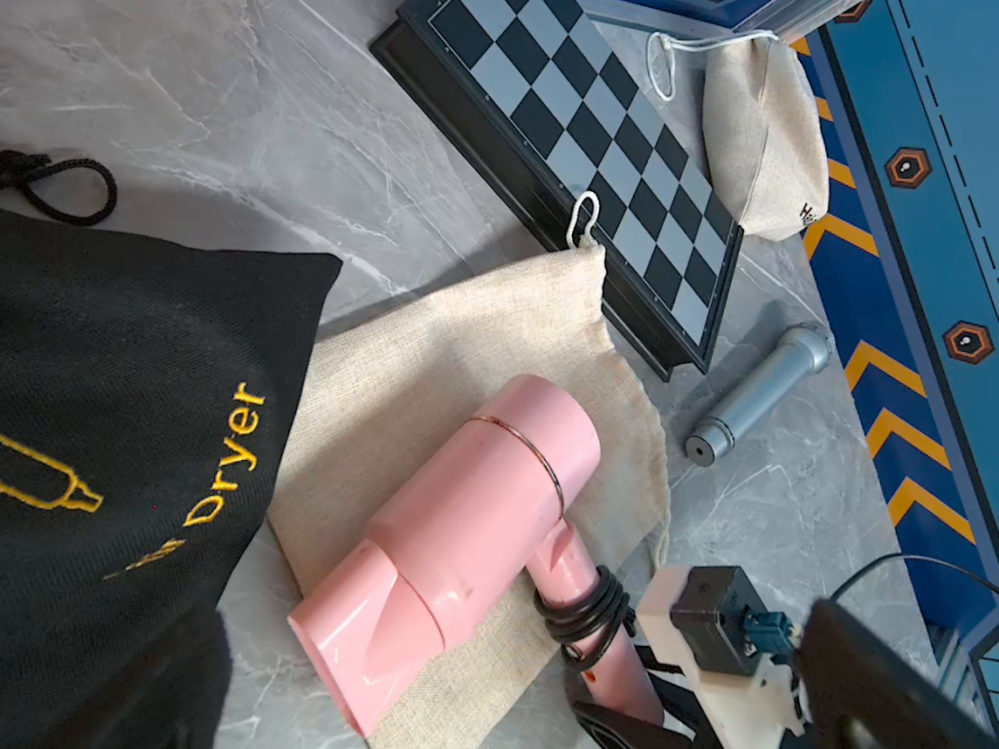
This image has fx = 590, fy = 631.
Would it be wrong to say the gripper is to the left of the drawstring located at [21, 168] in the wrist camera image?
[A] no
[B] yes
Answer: B
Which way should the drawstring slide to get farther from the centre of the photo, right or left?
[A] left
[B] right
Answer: A
